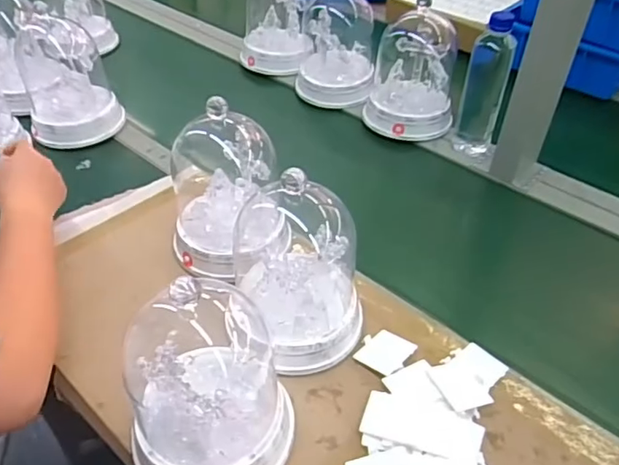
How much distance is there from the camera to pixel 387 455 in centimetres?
49.9

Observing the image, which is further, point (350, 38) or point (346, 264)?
point (350, 38)

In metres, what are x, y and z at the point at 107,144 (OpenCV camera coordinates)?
(-0.349, -0.152, 0.937)

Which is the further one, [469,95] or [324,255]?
[469,95]

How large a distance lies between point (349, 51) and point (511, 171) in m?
0.397

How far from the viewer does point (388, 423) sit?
522 millimetres

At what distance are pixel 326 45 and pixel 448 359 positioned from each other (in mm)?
649

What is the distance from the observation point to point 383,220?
1.124m

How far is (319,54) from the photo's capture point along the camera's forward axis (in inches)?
40.13

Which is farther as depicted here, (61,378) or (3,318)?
(61,378)

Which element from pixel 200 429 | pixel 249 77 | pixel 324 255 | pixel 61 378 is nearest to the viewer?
pixel 200 429

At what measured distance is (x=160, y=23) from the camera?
4.002ft

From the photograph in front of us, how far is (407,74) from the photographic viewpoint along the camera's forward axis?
0.977 m

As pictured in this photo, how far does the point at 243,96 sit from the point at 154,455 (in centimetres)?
86.7

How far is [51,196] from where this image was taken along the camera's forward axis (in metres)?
0.658

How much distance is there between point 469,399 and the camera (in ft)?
1.790

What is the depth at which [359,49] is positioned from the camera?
1035 millimetres

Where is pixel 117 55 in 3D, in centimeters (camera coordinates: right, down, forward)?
(-45.0, -41.5, 127.9)

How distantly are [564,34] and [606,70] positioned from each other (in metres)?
0.372

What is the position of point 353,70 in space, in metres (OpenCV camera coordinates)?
(0.083, -0.303, 1.030)

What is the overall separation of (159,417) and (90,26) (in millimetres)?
995

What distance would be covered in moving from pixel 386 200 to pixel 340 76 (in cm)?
25.8

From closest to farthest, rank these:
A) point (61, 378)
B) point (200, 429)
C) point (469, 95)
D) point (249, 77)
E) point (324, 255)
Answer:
point (200, 429) → point (324, 255) → point (61, 378) → point (469, 95) → point (249, 77)
